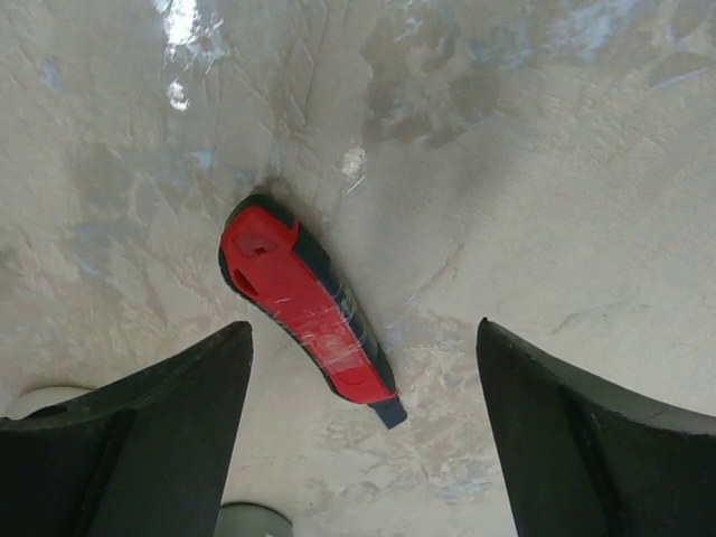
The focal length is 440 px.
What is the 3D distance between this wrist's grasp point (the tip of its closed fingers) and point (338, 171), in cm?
6.3

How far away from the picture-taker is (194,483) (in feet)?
0.325

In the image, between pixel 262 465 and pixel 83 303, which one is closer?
pixel 83 303

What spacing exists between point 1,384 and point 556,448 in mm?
297

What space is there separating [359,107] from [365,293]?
0.089 meters

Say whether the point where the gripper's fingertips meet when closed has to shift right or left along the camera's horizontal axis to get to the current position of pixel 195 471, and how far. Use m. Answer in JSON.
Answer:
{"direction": "left", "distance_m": 0.038}

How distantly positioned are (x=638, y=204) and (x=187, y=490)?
19.6 centimetres

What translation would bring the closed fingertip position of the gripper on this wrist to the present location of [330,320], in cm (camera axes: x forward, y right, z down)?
(4.6, -1.5, 0.2)

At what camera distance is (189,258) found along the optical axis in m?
0.197

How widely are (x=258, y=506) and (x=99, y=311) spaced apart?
0.749ft

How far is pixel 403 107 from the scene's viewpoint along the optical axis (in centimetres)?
15.7

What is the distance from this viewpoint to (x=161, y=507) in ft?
0.276

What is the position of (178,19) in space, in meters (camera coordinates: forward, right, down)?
(0.137, -0.059, -0.080)

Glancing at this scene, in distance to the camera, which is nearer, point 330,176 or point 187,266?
point 330,176

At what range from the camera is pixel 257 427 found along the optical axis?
286 millimetres

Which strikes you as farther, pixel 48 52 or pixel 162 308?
pixel 162 308

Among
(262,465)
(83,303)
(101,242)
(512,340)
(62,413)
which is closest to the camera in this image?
(62,413)

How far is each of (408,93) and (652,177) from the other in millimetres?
108

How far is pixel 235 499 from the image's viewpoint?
1.160ft

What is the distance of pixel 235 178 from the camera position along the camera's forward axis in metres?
0.172

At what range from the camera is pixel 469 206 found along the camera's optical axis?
18.4 cm

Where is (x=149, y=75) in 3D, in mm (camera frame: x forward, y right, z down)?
(147, -73, -67)

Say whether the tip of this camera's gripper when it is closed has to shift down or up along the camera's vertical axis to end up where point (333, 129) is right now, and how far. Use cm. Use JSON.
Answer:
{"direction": "up", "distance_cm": 7.1}

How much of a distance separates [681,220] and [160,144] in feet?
0.721

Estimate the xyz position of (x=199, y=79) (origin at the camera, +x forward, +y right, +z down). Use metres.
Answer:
(0.149, -0.057, -0.066)

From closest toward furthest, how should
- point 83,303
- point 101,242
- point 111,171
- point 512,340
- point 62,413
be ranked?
point 62,413, point 512,340, point 111,171, point 101,242, point 83,303

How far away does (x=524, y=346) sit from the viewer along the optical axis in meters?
0.116
